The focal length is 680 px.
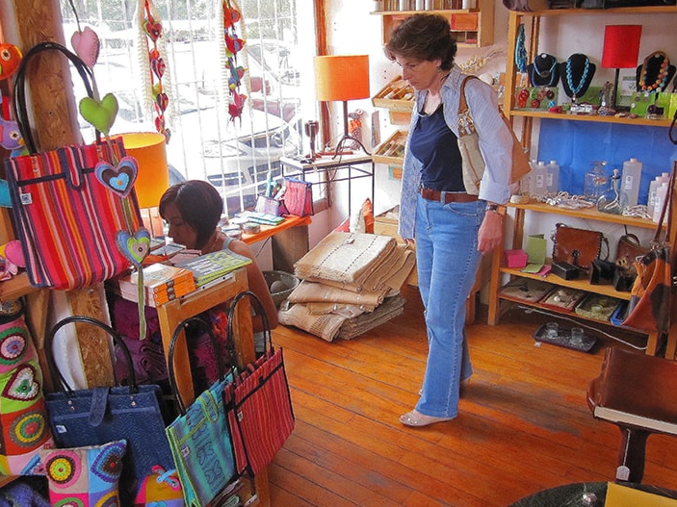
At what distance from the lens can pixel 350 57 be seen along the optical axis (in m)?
3.83

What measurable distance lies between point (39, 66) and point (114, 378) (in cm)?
91

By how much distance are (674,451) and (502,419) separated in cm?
66

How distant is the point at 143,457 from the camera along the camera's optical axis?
191 centimetres

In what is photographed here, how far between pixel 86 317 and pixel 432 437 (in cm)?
155

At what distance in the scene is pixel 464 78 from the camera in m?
2.38

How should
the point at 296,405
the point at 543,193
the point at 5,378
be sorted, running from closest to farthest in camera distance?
the point at 5,378 < the point at 296,405 < the point at 543,193

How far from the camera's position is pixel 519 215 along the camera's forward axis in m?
3.79

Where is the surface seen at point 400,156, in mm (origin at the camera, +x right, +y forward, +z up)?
(349, 3863, 551)

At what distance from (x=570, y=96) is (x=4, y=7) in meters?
2.68

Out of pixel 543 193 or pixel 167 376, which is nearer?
pixel 167 376

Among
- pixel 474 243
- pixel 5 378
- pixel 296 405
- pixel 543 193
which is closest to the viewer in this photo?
pixel 5 378

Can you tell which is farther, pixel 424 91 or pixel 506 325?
pixel 506 325

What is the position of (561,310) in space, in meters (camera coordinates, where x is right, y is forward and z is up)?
(1.14, 3.48, -0.29)

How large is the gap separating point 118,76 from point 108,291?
64.2 inches

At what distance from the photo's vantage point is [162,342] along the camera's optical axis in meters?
2.06

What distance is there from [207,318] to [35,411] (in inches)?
21.2

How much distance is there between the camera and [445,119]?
7.95 ft

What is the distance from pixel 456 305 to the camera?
262 centimetres

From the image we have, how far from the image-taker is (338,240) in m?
3.96

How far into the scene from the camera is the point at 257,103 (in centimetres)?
405

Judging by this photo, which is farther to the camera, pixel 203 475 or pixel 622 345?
pixel 622 345

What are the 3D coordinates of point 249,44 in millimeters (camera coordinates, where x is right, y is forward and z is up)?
(-508, 3917, 1199)
